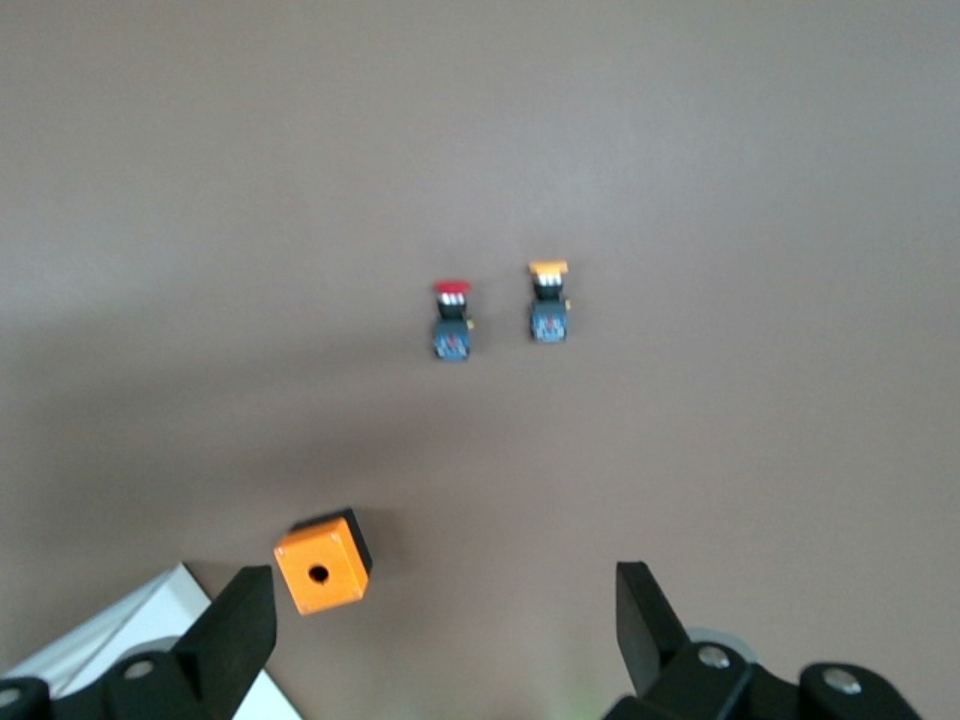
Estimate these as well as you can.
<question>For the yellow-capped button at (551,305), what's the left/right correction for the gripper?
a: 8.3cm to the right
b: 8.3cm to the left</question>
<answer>a: 8.3cm to the right</answer>
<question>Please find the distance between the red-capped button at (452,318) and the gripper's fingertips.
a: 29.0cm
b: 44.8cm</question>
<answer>b: 44.8cm</answer>
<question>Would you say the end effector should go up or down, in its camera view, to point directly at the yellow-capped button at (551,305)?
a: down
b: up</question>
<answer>b: up</answer>
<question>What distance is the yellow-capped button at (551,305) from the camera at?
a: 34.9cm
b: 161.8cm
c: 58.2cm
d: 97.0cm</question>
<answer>c: 58.2cm</answer>
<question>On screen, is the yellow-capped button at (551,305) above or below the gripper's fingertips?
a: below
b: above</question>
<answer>b: above</answer>
